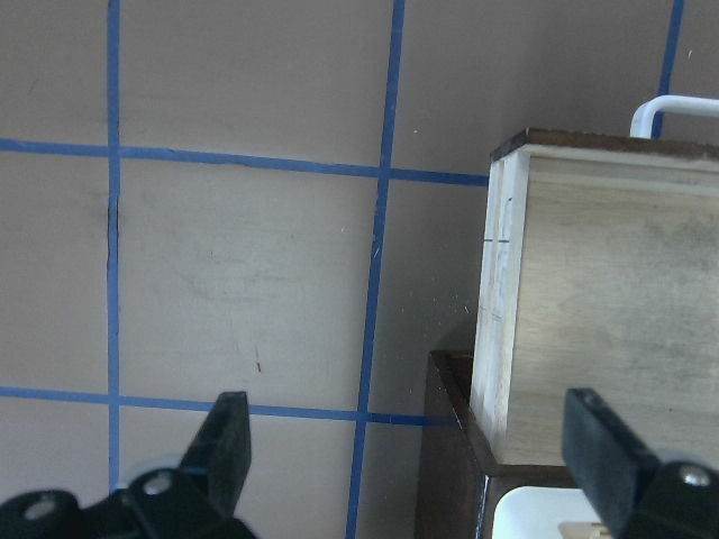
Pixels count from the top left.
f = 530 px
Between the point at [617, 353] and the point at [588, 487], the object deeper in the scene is the point at [617, 353].
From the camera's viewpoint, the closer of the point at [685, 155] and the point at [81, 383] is the point at [685, 155].
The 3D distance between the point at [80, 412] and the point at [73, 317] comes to 0.094 m.
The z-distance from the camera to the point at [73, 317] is 0.482 m.
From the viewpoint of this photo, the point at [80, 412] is 0.498 m away.
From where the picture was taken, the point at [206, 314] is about 0.484 m away.
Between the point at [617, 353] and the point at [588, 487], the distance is 0.280 m.
